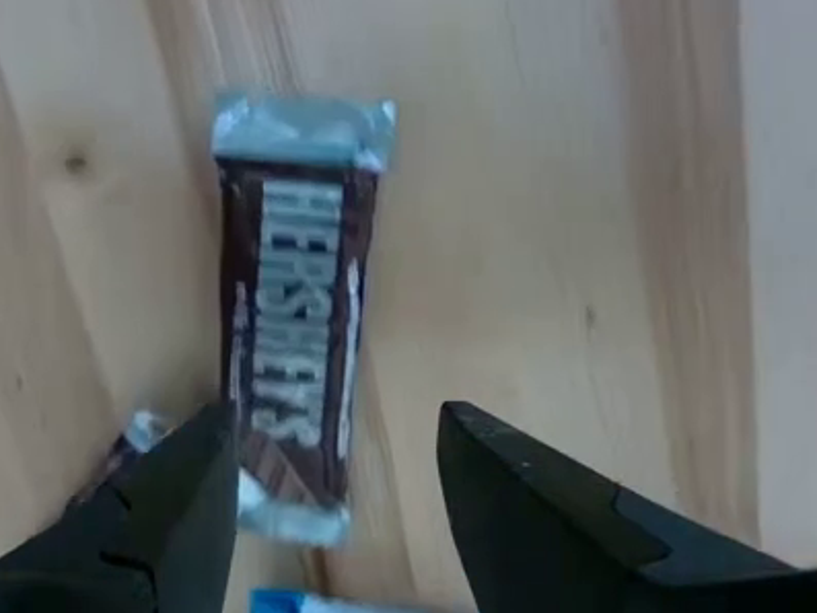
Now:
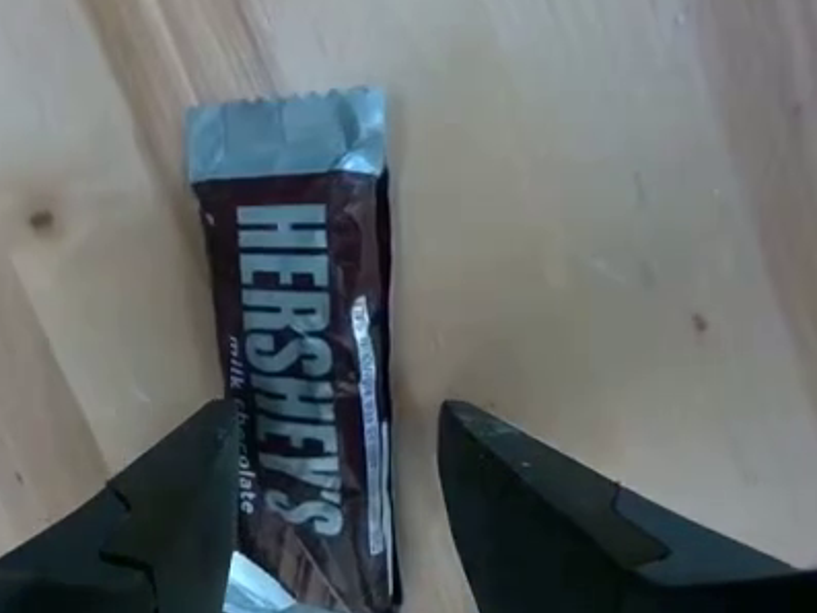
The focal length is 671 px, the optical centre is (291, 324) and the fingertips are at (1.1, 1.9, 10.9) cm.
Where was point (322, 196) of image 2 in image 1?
[339, 183]
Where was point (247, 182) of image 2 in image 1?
[275, 166]
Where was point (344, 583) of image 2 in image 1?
[313, 480]
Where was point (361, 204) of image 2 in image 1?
[368, 192]
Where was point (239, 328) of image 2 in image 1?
[253, 278]
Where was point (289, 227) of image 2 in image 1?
[308, 203]
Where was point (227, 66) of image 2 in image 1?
[256, 59]
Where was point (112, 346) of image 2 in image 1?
[124, 277]
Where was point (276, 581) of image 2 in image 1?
[254, 479]
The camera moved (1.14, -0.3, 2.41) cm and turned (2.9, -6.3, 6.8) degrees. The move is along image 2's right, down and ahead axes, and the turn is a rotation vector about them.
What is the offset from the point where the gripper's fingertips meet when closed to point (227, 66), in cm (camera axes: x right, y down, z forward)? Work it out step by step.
Same point in image 1: (256, 59)
Lens distortion: small
With the camera's turn undone = (256, 59) rotated by (-2.9, 6.3, -6.8) degrees = (301, 100)
Shift in x = 301 - 227 = 74 px
Pixels from centre = 301 - 291 = 10 px
Depth = (focal length × move right - pixels from centre × move ahead) / shift = (671 × 1.14 - 10 × 2.41) / 74 = (764.94 - 24.1) / 74 = 740.84 / 74 = 10.0 cm
Right of the camera = (x - centre x) × depth / focal length = (227 - 291) × 10.0 / 671 = -1.0 cm
Down from the camera = (y - centre y) × depth / focal length = (66 - 324) × 10.0 / 671 = -3.8 cm
From the fingertips = (right, down, depth) - fingertips = (-1.0, -3.8, 10.0) - (1.1, 1.9, 10.9) = (-2.1, -5.7, -0.9) cm
Between the fingers? no
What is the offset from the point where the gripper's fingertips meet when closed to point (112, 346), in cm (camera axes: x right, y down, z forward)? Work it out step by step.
Same point in image 1: (124, 277)
Lens distortion: small
With the camera's turn undone = (124, 277) rotated by (-2.9, 6.3, -6.8) degrees = (198, 327)
Shift in x = 198 - 112 = 86 px
Pixels from centre = 198 - 291 = -93 px
Depth = (focal length × move right - pixels from centre × move ahead) / shift = (671 × 1.14 - (-93) × 2.41) / 86 = (764.94 - (-224.13)) / 86 = 989.07 / 86 = 11.5 cm
Right of the camera = (x - centre x) × depth / focal length = (112 - 291) × 11.5 / 671 = -3.1 cm
Down from the camera = (y - centre y) × depth / focal length = (346 - 324) × 11.5 / 671 = 0.4 cm
From the fingertips = (right, down, depth) - fingertips = (-3.1, 0.4, 11.5) - (1.1, 1.9, 10.9) = (-4.2, -1.5, 0.6) cm
Between the fingers? maybe
